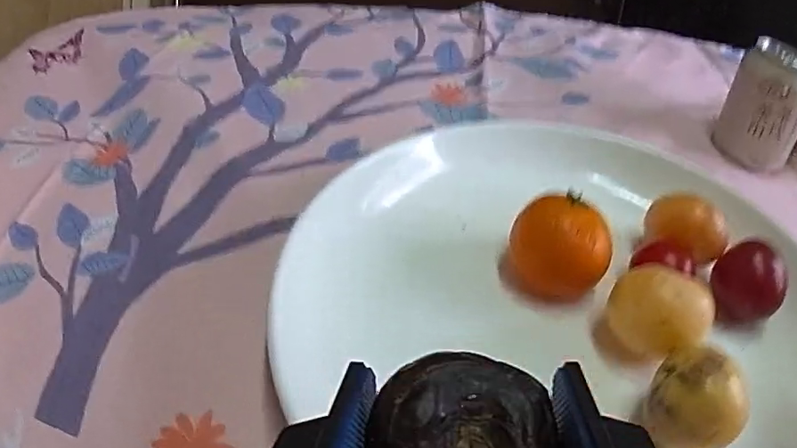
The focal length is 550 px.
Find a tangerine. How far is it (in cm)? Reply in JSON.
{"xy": [560, 246], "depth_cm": 22.0}
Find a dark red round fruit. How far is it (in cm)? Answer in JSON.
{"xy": [749, 279], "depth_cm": 22.3}
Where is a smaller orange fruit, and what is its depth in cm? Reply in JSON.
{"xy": [687, 228], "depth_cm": 24.1}
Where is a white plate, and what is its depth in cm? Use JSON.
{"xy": [400, 299], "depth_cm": 22.5}
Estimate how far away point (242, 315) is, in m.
0.21
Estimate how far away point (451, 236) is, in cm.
25.7
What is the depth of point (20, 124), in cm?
28.7
